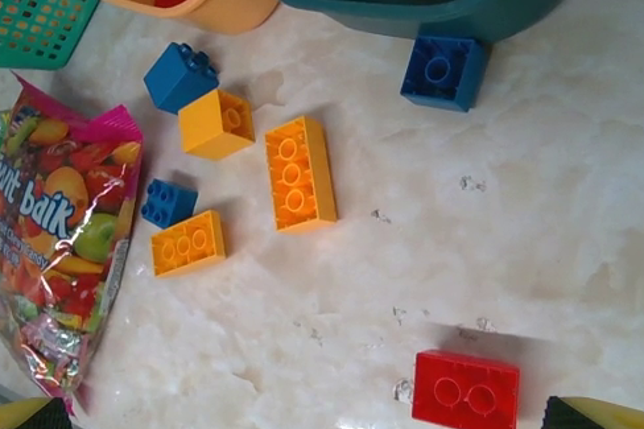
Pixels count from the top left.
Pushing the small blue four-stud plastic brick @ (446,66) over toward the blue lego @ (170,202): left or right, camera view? left
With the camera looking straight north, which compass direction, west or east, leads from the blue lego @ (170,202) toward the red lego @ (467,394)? east
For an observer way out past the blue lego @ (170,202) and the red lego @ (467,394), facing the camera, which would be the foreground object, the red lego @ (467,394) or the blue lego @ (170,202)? the blue lego
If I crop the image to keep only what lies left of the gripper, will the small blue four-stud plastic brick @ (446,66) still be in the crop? no
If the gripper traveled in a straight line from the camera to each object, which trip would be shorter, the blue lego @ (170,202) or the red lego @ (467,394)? the red lego
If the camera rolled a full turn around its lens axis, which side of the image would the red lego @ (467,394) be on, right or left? right
